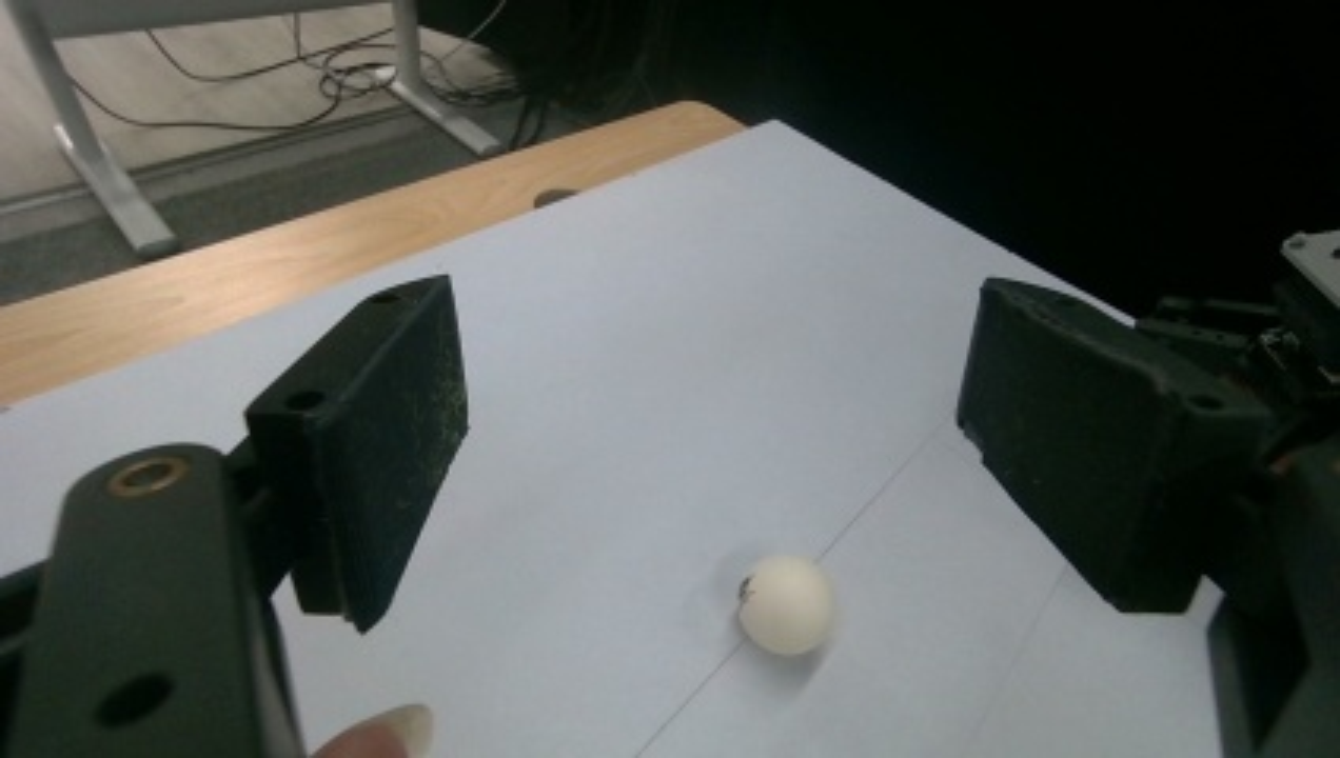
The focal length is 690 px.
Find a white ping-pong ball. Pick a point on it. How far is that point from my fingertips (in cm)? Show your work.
Where the fingertips would meet: pixel (700, 349), depth ≈ 10.8 cm
White ping-pong ball: pixel (788, 607), depth ≈ 26.9 cm
Forward = object depth - fingertip depth = 26.9 - 10.8 = 16.1 cm
Right of the fingertips ≈ 4.2 cm
Down from the fingertips ≈ 9.4 cm
Straight-line distance = √(forward² + right² + down²) = √(16.1² + 4.2² + 9.4²) = 19.1 cm
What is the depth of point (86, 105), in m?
1.691
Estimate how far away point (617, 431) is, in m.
0.361
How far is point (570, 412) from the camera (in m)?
0.364
